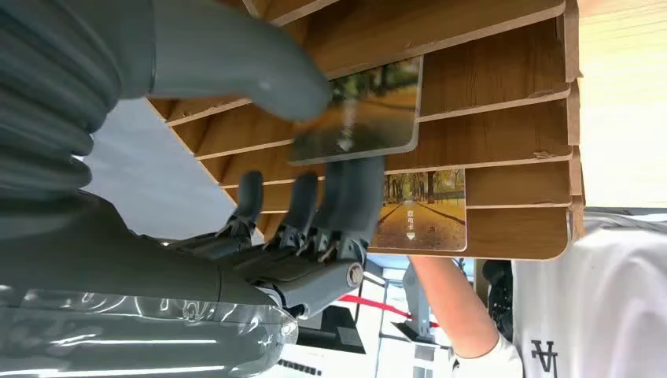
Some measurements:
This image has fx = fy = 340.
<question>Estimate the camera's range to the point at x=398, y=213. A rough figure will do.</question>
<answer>18 centimeters</answer>
